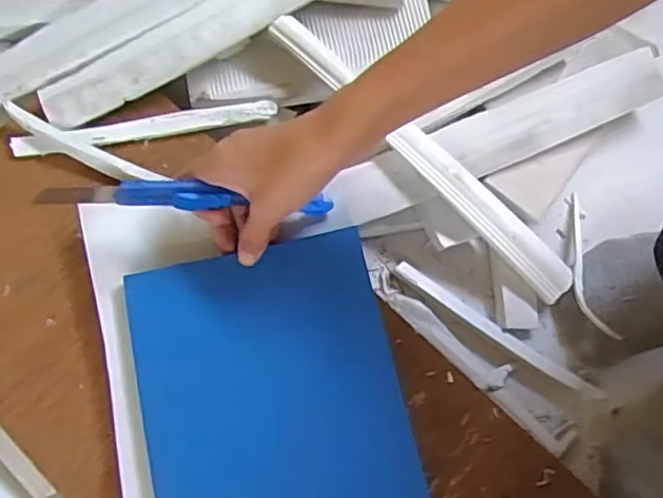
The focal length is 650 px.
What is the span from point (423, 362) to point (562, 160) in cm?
20.1

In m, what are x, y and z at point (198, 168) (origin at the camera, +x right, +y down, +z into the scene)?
(-0.079, -0.048, 0.396)

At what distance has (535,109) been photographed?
1.628 ft

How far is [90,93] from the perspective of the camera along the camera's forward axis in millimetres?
464

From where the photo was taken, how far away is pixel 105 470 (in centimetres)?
40.5

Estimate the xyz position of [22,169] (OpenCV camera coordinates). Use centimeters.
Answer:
(-21.5, -5.5, 46.7)

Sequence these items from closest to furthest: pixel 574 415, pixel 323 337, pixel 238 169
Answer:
1. pixel 238 169
2. pixel 323 337
3. pixel 574 415

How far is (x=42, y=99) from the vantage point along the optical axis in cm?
46.6

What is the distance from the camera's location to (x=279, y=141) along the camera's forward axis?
0.36 meters

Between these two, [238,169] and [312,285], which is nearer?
[238,169]

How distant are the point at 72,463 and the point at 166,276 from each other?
4.91 inches

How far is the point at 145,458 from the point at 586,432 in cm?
30.3

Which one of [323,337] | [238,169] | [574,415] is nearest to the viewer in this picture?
[238,169]

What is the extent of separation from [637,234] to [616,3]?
0.772 ft

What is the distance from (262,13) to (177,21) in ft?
0.20

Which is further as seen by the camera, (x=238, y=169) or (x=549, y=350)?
(x=549, y=350)

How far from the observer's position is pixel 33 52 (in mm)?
473

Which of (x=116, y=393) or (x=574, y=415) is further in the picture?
(x=574, y=415)

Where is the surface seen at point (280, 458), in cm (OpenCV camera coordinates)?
(-3.1, 12.9, 40.4)

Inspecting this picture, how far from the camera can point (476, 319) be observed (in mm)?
483

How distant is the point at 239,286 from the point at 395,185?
13.9 centimetres

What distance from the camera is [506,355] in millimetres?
479

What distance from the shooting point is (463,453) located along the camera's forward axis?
1.343 ft
